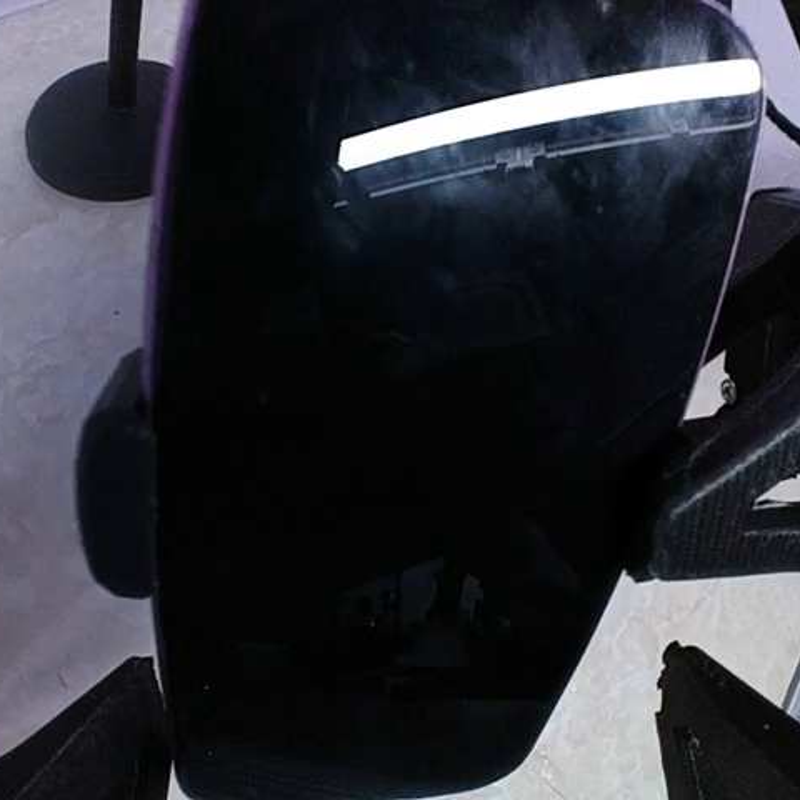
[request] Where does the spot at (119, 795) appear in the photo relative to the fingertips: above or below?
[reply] below
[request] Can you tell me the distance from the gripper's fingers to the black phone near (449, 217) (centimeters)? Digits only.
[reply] 7.9
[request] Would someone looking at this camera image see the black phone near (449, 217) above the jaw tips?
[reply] yes
